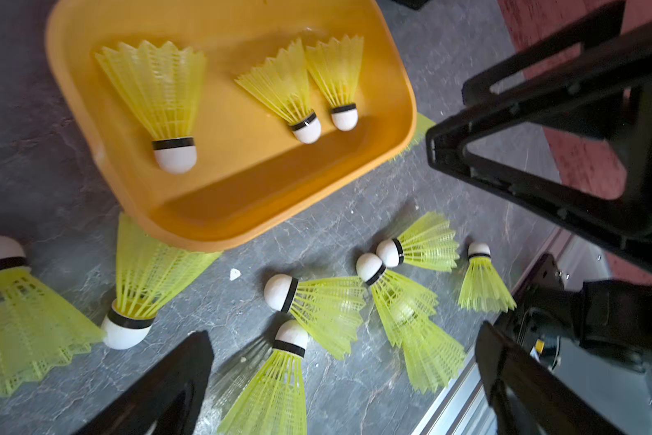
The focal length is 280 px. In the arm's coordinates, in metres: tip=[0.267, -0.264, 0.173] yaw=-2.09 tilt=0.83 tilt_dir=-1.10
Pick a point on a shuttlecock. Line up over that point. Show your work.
Shuttlecock: at (154, 76)
Where the gripper would land: (244, 285)
Error right in the image ~ -0.073 m
Error up in the image ~ 0.128 m
Image right, in the arm's axes = (cos(yaw), sin(yaw)) = (cos(-2.09), sin(-2.09)) = (-0.496, -0.868)
Image up, in the arm's axes = (-sin(yaw), cos(yaw)) = (0.868, -0.496)
Move = error right * image right + error up * image up = -0.073 * (-0.496, -0.868) + 0.128 * (0.868, -0.496) = (0.147, 0.000) m
New position = tip + move = (0.267, -0.264) + (0.147, 0.000) = (0.414, -0.264) m
Length of the move = sqrt(0.147**2 + 0.000**2) = 0.147 m
Lined up before the move (within 0.02 m)? 0.147 >= 0.02, so no
